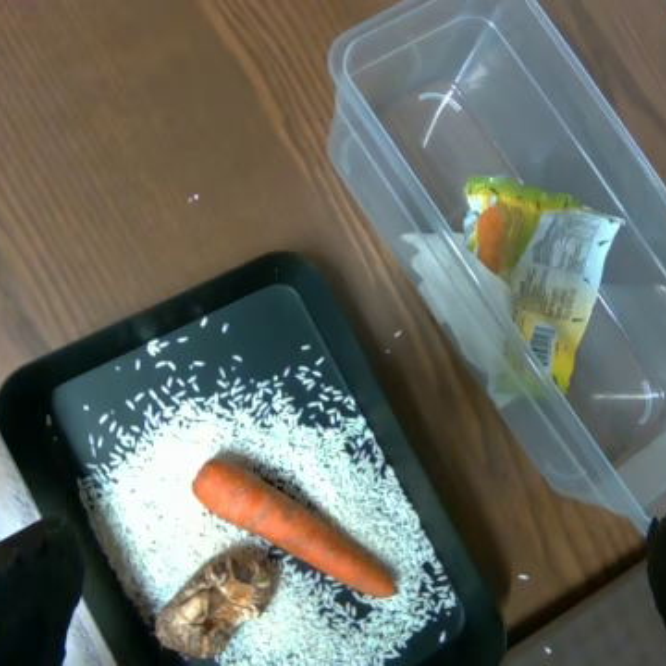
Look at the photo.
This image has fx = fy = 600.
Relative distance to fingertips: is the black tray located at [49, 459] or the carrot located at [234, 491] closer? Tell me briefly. The carrot, it's closer.
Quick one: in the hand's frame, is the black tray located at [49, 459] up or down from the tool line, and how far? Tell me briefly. It's 13.9 cm down.
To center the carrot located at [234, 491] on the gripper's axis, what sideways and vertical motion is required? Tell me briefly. You'd move 7.3 cm left and 15.2 cm down.
